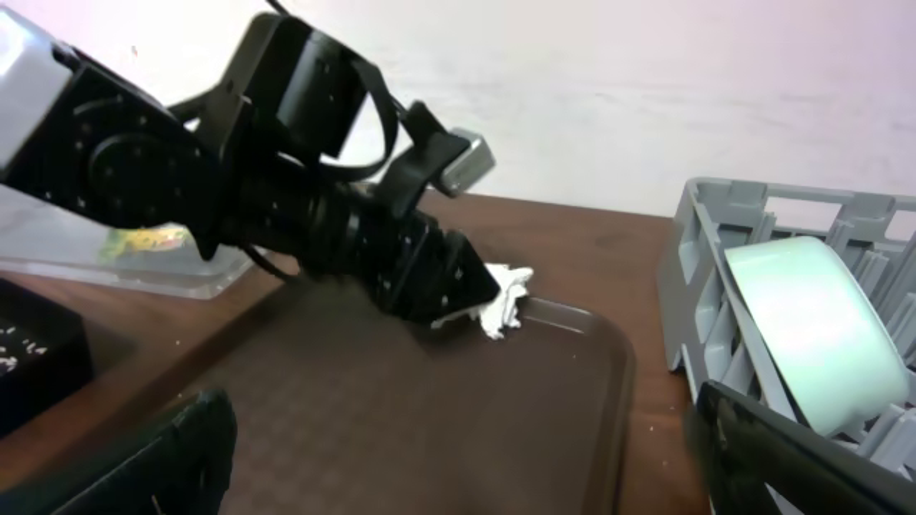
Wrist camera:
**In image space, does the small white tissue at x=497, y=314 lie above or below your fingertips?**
above

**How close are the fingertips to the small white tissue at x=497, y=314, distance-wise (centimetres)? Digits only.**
27.7

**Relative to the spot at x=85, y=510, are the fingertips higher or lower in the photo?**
higher

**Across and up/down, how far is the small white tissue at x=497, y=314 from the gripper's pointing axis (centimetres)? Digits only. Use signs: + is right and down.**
[3.3, 12.5]

